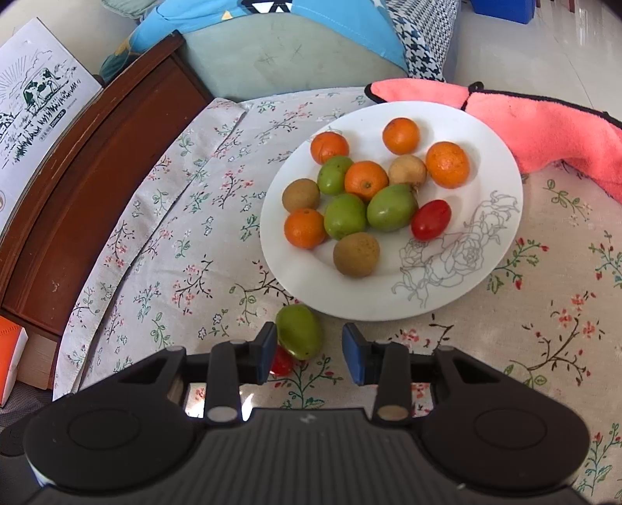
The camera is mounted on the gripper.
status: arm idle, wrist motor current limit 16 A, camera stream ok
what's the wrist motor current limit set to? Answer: The wrist motor current limit is 16 A.
Distance of point (488, 161) from camera < 5 in? Return a boolean. Answer: False
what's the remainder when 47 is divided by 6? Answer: The remainder is 5.
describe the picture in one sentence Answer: A black two-jaw gripper is over a floral cloth, with a white plate of mixed round fruit-like items in front of it and a pink cloth off to the right.
Does the small red tomato at pixel (281, 365) fall at a range of less than 4 in from the camera? Return a boolean. Answer: False
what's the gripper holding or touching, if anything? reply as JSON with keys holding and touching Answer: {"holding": null, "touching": "unclear"}
Along the camera's depth axis, how much farther is point (358, 35) than the green fruit at pixel (299, 330) in inches? Just the number. Answer: 3.2
